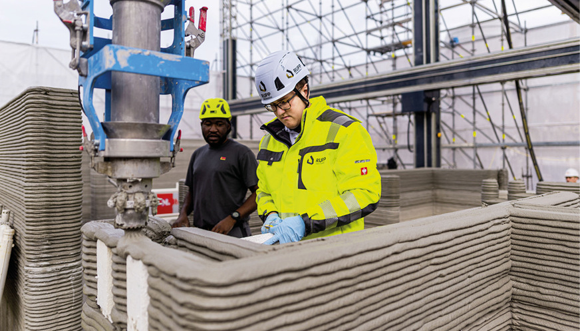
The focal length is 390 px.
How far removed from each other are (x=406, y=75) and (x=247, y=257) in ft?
28.2

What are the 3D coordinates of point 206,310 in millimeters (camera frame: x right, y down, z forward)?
(-180, 312, 841)

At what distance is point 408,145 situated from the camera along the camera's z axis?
11539 millimetres

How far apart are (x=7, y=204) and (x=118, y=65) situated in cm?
301

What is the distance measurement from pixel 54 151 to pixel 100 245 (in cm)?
178

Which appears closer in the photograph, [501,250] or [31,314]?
[501,250]

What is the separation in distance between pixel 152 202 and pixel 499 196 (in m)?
7.13

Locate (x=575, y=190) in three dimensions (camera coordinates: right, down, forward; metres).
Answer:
(2.44, 0.22, 3.33)

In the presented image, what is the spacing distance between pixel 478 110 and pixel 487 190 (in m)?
9.01

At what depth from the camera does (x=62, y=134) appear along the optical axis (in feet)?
9.28

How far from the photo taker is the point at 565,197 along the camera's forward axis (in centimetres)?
236

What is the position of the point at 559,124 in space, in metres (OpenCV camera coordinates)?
(8.83, -1.33, 12.80)

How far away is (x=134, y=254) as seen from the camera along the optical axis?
110 cm

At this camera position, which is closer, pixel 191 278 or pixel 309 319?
pixel 191 278

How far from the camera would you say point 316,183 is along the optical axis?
5.74ft

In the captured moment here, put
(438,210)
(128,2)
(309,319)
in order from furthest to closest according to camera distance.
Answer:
(438,210), (128,2), (309,319)

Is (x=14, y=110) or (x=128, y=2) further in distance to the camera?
(x=14, y=110)

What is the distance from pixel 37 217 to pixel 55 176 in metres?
0.31

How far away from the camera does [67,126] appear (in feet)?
9.32

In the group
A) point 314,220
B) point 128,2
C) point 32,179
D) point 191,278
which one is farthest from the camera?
point 32,179

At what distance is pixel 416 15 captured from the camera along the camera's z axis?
9320 millimetres

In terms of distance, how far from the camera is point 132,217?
1255 mm

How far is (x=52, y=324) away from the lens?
2.86 metres
